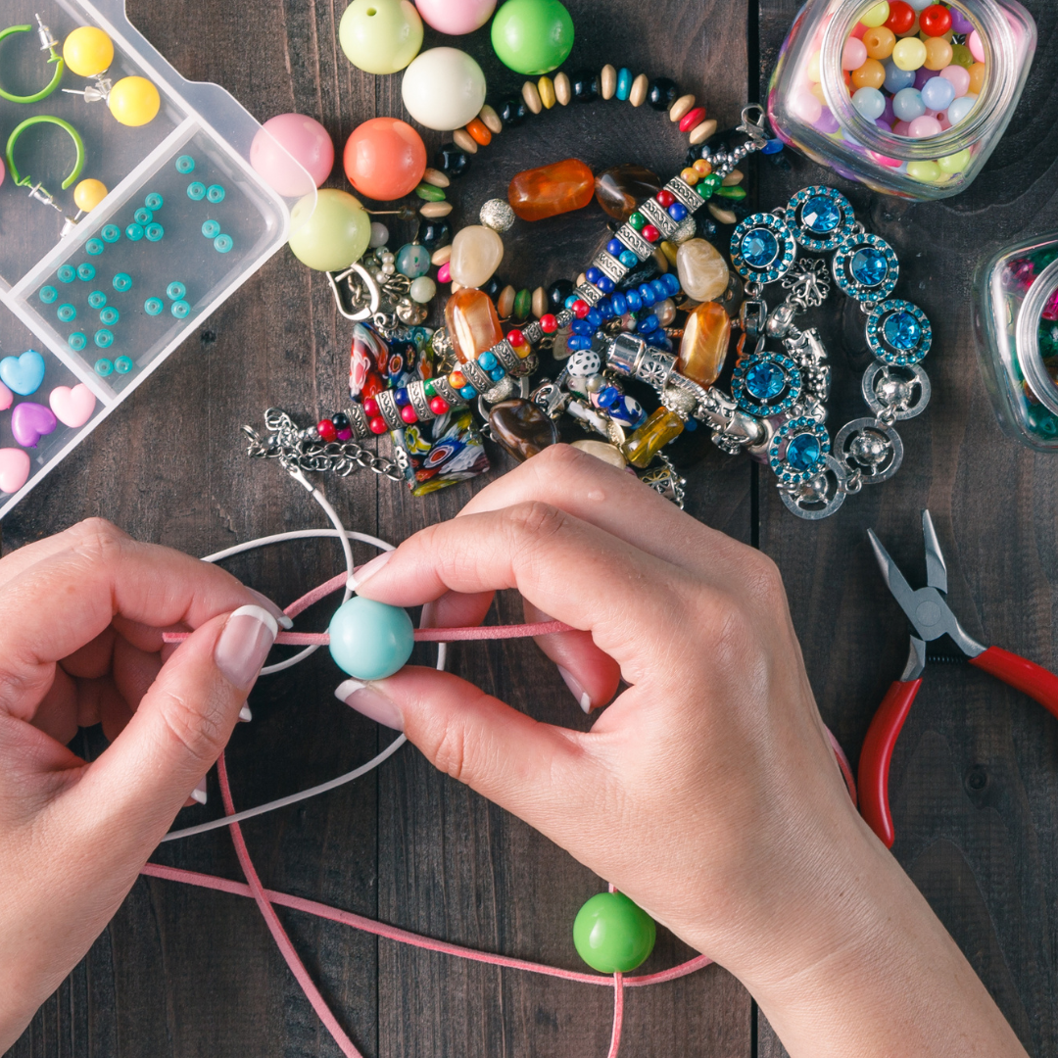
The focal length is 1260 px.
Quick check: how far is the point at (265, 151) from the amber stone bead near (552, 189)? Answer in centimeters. 7 cm.
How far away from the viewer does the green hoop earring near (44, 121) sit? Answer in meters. 0.32 m.
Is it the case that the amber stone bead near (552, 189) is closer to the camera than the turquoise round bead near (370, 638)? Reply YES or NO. NO.
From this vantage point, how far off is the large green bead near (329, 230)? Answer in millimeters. 313 mm.
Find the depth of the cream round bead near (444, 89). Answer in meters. 0.31 m.
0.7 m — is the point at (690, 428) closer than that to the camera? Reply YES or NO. YES.
